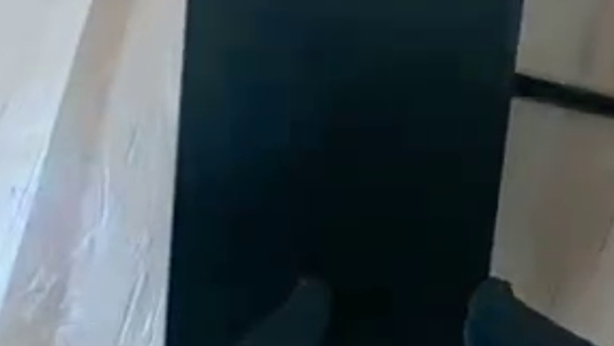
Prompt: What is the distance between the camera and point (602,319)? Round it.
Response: The z-distance from the camera to point (602,319) is 16cm.

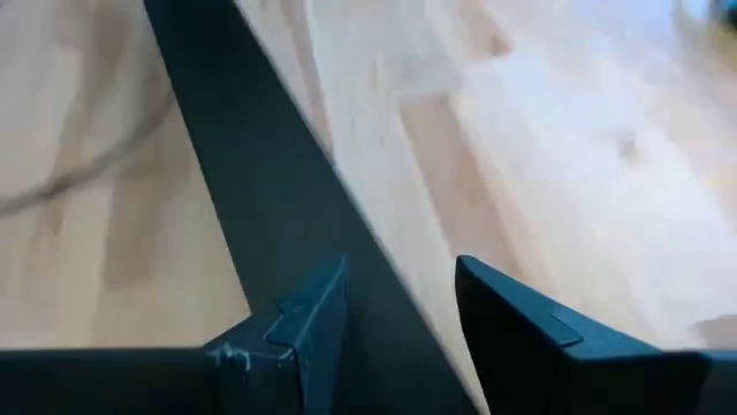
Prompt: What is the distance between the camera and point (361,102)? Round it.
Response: The z-distance from the camera to point (361,102) is 24cm.

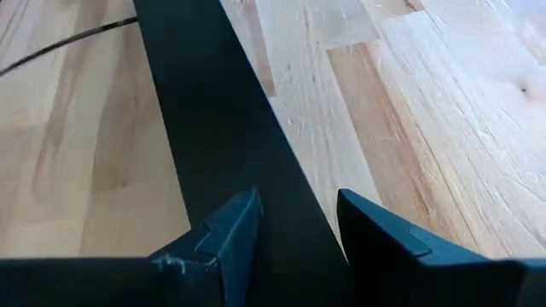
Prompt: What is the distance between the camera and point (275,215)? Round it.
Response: The z-distance from the camera to point (275,215) is 11cm.

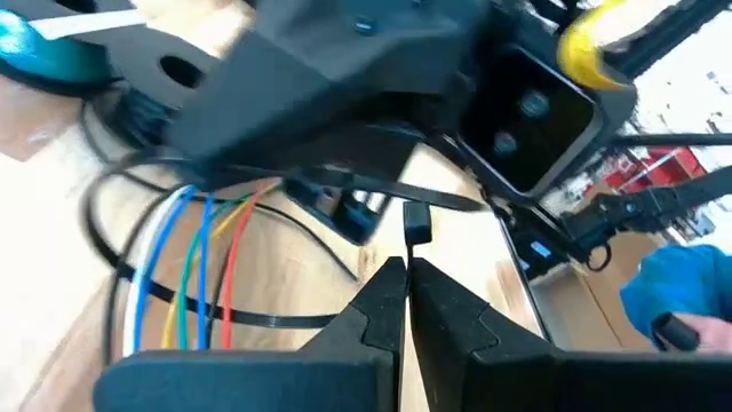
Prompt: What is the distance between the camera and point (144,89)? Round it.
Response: The z-distance from the camera to point (144,89) is 17cm.

